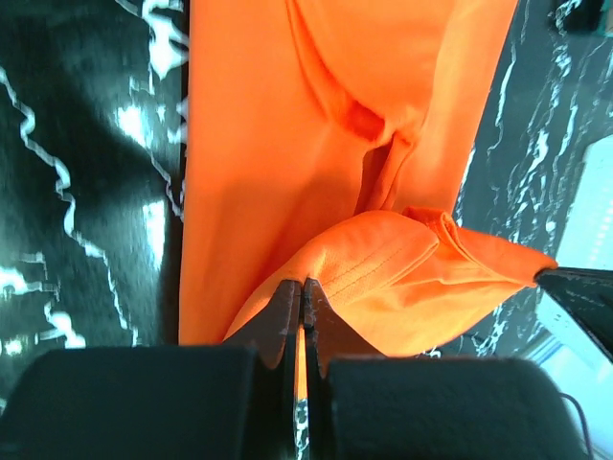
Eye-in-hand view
The distance between the lens and point [30, 91] is 135 mm.
Going straight from point [30, 91] to point [86, 221] covers 55 mm.
Seen from the camera, point [564, 57] lies further off than point [306, 113] by about 137 mm.
Straight-line distance, point [29, 238] to point [564, 57]: 422 mm.
The distance between the lens and point [375, 40] is 198 mm.
Measured from the camera, point [330, 166] is 212 mm away.
The range from the camera to point [29, 238] is 153 mm.
